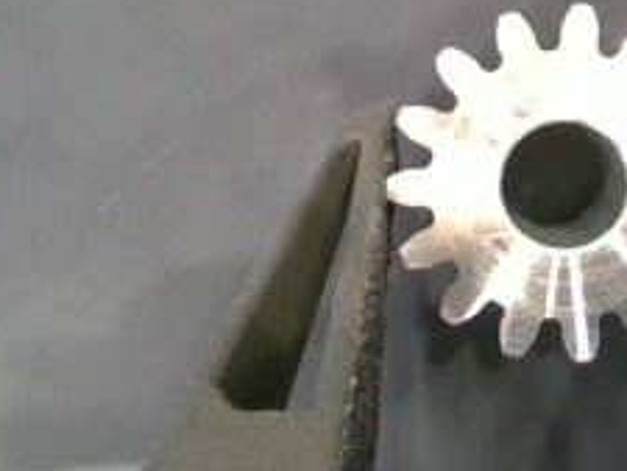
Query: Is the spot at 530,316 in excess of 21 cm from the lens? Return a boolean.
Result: False
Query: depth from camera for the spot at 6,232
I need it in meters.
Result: ~0.167 m.
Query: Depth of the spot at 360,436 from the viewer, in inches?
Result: ~3.4 in.
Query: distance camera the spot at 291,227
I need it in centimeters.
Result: ~9.7 cm.
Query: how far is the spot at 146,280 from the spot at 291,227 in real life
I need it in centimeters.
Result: ~6.9 cm.
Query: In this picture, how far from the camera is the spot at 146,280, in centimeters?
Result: ~16.1 cm.
